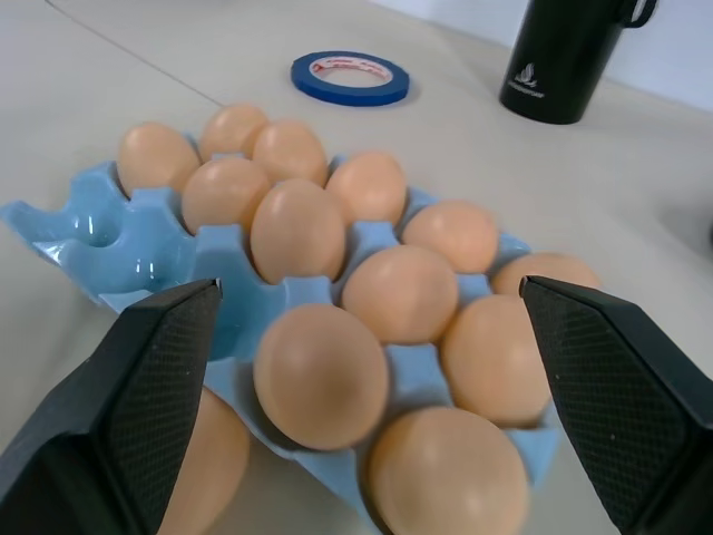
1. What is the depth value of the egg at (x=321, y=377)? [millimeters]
I'd estimate 129 millimeters.
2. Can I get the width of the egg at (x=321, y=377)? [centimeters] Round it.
That'd be about 4 centimeters.
